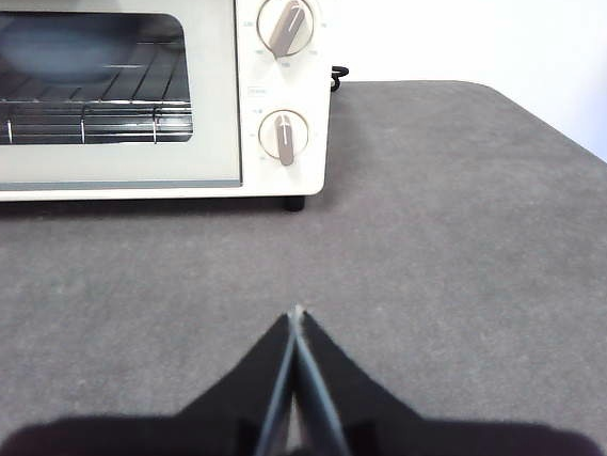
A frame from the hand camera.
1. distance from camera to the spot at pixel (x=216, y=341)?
Its depth is about 28.5 cm.
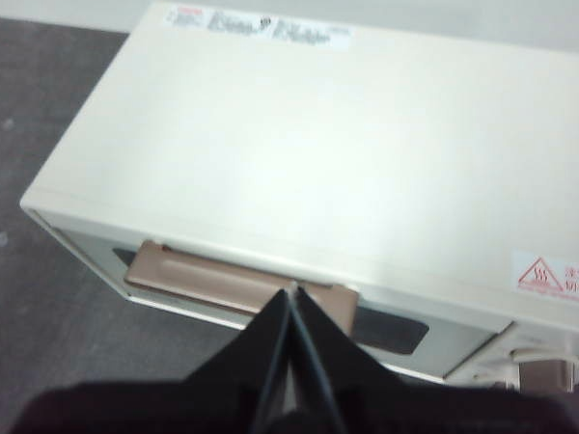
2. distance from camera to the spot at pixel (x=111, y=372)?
Its depth is about 41.0 cm.
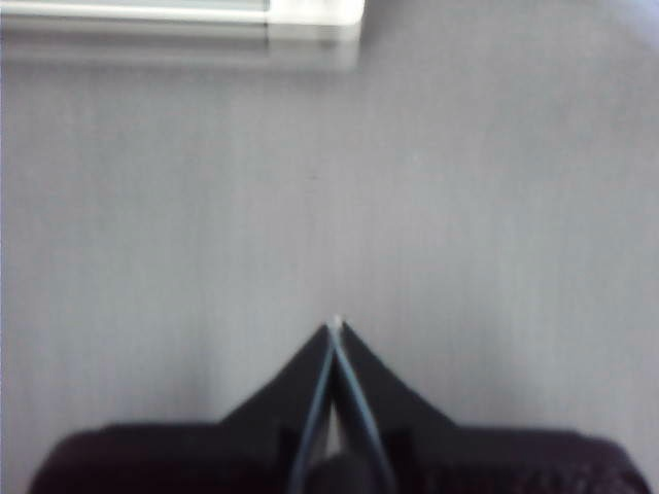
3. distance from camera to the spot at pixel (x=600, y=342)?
Its depth is about 23.5 cm.
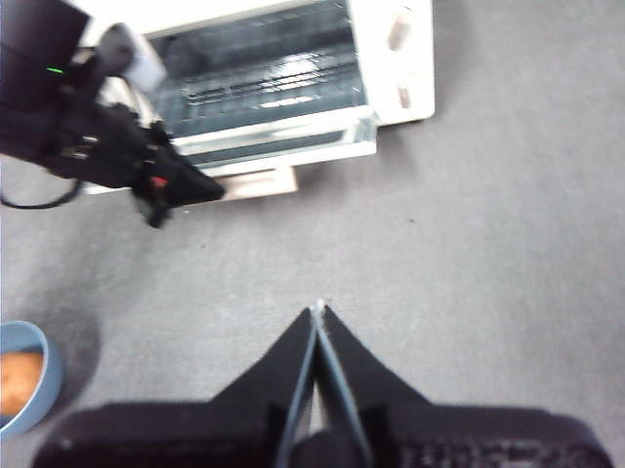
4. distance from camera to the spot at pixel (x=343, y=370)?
Its depth is about 9.1 cm.
